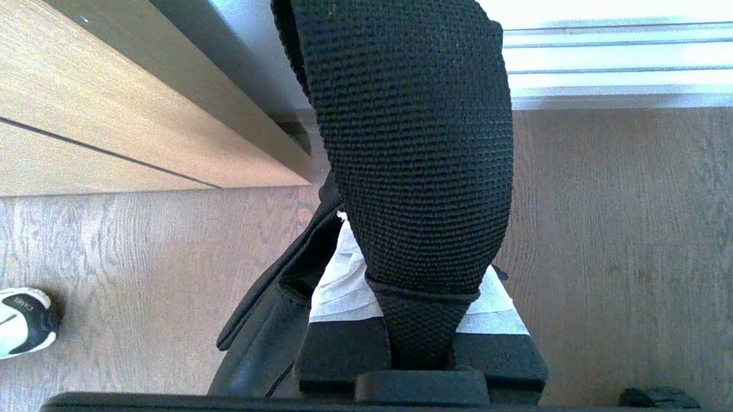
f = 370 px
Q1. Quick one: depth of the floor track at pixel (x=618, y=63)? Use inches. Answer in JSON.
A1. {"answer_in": 21.0}

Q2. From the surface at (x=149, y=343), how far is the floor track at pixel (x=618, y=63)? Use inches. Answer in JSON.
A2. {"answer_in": 32.5}

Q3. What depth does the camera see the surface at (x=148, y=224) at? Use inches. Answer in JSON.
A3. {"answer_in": 24.1}

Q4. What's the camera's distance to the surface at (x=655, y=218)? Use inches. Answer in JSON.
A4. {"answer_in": 22.8}

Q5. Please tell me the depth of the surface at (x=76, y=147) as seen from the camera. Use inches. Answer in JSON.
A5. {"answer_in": 13.6}

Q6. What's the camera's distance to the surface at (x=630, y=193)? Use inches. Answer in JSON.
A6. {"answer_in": 23.0}

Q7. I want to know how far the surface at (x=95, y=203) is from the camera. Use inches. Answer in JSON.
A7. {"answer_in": 24.3}

